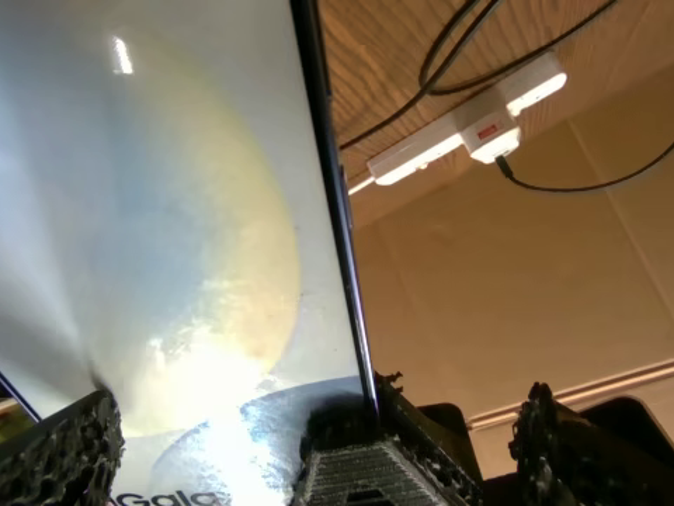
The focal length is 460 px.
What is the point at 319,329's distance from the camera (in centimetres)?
8.3

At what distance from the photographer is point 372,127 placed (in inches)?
16.05

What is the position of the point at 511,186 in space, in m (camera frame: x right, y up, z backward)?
(0.316, 0.121, -0.830)

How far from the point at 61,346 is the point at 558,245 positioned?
84.5 centimetres

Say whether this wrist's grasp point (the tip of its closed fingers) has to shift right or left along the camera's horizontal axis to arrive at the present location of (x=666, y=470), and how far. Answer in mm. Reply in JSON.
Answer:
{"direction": "right", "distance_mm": 50}

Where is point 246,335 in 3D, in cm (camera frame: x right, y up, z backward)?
(-1.7, -1.5, -8.4)

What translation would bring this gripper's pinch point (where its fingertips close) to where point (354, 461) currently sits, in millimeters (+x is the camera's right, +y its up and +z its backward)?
(7, -10, 0)

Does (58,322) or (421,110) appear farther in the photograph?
(421,110)

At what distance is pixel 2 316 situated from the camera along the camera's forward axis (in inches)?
3.21

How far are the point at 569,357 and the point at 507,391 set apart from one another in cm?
12.6

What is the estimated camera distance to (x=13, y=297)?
0.08m

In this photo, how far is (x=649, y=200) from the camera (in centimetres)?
74.6

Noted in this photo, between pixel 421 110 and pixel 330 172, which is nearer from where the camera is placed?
pixel 330 172

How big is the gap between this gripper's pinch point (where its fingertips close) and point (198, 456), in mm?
34

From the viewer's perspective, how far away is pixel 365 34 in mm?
260

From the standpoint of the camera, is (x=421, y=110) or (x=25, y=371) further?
(x=421, y=110)

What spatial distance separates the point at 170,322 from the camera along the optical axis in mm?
83

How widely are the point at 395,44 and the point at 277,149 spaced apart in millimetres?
254

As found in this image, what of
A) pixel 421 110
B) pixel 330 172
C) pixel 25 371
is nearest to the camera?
pixel 330 172

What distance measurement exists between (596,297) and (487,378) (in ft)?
0.79

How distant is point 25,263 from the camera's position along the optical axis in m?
0.08

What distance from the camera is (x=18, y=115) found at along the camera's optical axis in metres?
0.06

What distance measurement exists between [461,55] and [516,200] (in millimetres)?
539

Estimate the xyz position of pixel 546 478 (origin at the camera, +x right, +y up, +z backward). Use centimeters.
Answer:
(4.0, -4.3, -8.8)

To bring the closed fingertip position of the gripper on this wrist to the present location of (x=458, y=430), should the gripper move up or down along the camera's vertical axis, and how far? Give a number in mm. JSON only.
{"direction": "down", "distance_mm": 29}

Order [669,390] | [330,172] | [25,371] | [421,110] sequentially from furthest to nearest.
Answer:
[669,390], [421,110], [25,371], [330,172]
